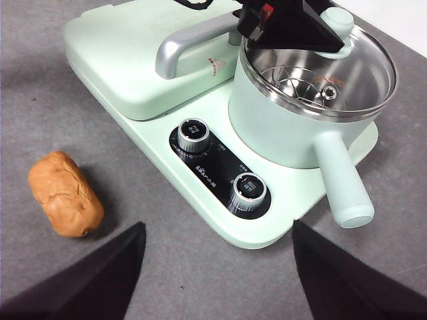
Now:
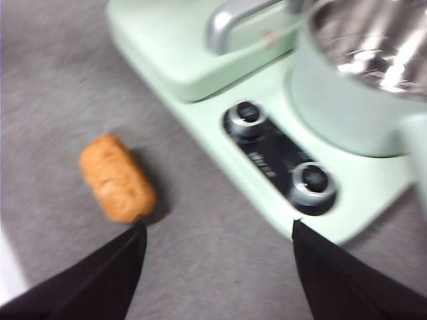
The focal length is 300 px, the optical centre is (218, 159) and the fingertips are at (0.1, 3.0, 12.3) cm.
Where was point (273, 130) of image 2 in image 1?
[216, 146]
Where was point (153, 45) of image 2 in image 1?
[107, 67]
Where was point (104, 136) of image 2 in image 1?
[54, 152]
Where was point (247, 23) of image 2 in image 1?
[194, 52]
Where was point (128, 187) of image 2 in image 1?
[77, 202]
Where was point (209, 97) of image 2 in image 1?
[160, 116]
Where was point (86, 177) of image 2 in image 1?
[34, 192]
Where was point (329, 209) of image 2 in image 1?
[263, 213]
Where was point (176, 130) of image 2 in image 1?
[127, 147]
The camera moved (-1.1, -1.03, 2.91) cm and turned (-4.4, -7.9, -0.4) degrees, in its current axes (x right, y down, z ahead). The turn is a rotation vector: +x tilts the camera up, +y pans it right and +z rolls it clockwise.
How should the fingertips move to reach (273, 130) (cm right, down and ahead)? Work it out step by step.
In image 1: (216, 146)
Lens distortion: small
Corrected for the turn = (216, 146) rotated by (4.4, 7.9, 0.4) degrees = (258, 123)
Parallax in x = 258 - 273 = -15 px
Pixels from centre = 258 - 218 = 40 px
Depth = (focal length * move right - pixels from centre * move ahead) / parallax = (300 * (-1.1) - 40 * 2.91) / (-15) = (-330 - 116.4) / (-15) = -446.4 / (-15) = 29.8 cm
Right of the camera = (x - centre x) * depth / focal length = (273 - 218) * 29.8 / 300 = 5.5 cm
Down from the camera = (y - centre y) * depth / focal length = (130 - 159) * 29.8 / 300 = -2.9 cm
From the fingertips = (right, down, depth) - fingertips = (5.5, -2.9, 29.8) - (0.1, 3.0, 12.3) = (5.4, -5.9, 17.5) cm
Between the fingers? no
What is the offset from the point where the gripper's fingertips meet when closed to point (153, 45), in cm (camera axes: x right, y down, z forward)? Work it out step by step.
In image 1: (107, 67)
Lens distortion: small
Corrected for the turn = (107, 67) rotated by (4.4, 7.9, 0.4) degrees = (150, 45)
Parallax in x = 150 - 153 = -3 px, too small to triangulate
Depth by eye: about 30.8 cm
Right of the camera = (x - centre x) * depth / focal length = (153 - 218) * 30.8 / 300 = -6.7 cm
Down from the camera = (y - centre y) * depth / focal length = (45 - 159) * 30.8 / 300 = -11.7 cm
From the fingertips = (right, down, depth) - fingertips = (-6.7, -11.7, 30.8) - (0.1, 3.0, 12.3) = (-6.8, -14.7, 18.5) cm
Between the fingers? no
